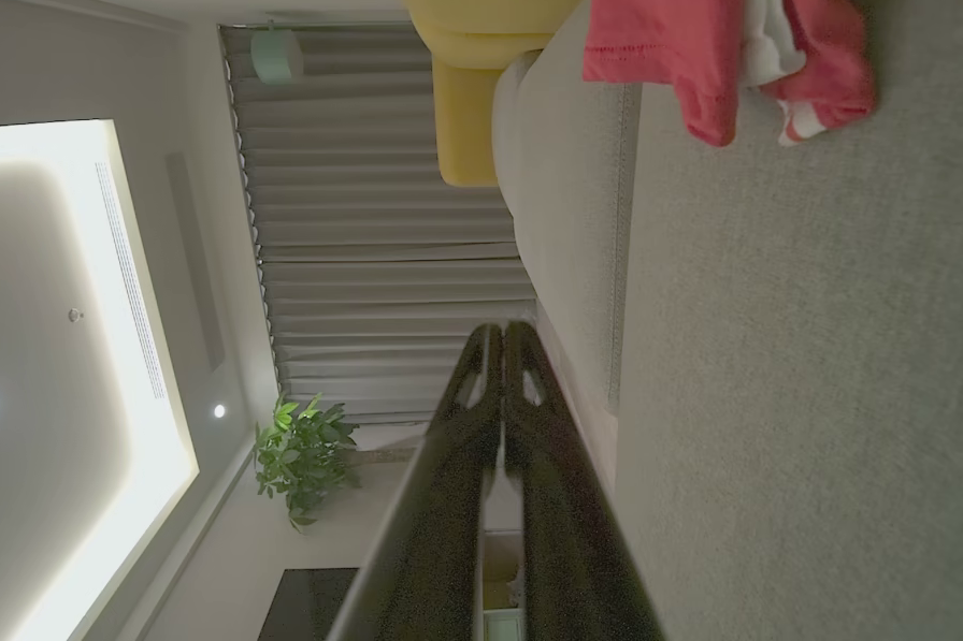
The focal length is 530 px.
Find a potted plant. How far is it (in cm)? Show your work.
Location: (304, 443)
Edge pixels: (258, 490), (345, 422)
Apparent size = sqrt((345 - 258)^2 + (490 - 422)^2) = 110 px
Actual size: about 66.4 cm
Distance = focal length * actual size / apparent size = 530 * 66.4 / 110 = 319.9 cm
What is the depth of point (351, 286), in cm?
394.4
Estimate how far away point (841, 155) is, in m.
0.159
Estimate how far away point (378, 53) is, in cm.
340.6
